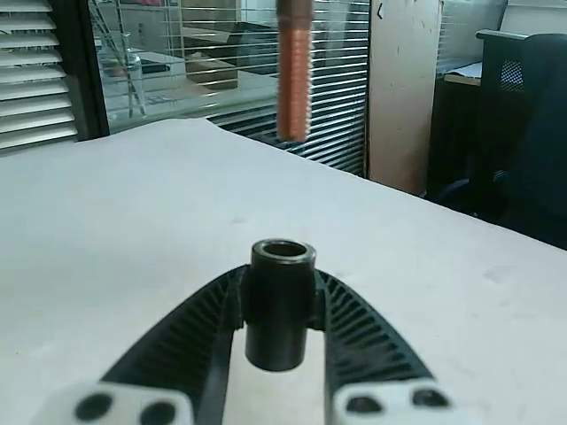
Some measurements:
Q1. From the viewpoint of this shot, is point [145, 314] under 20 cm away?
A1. no

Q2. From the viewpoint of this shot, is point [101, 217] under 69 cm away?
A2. yes

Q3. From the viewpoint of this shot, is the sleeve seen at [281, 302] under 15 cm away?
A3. yes

